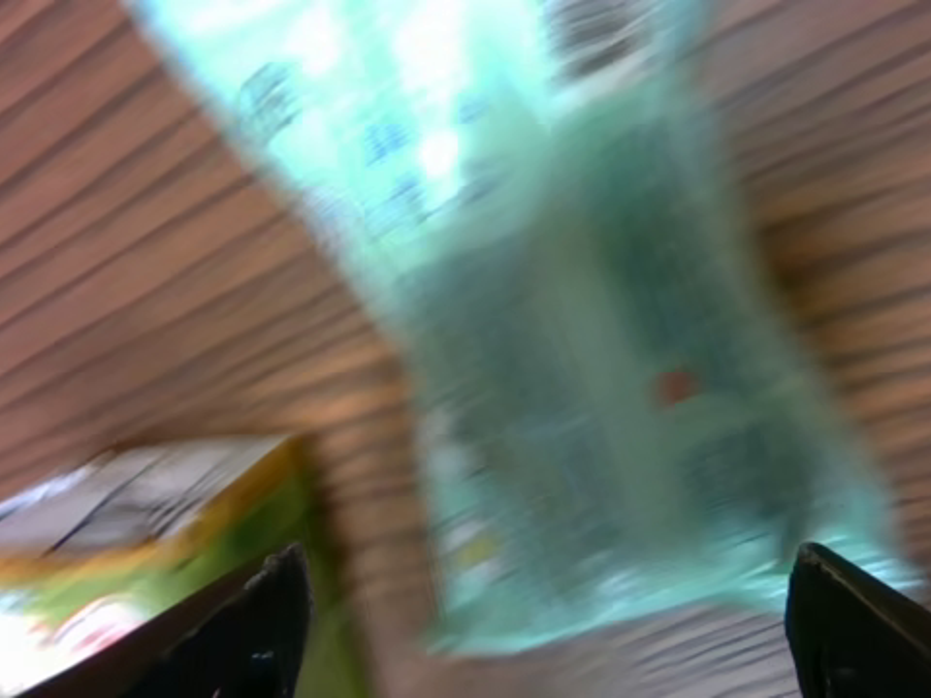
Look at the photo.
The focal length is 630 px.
From the hand's current position, the green packet at (x=476, y=132) is to the left.
The axial distance from the jaws to the green packet at (x=476, y=132) is 4.5 cm.
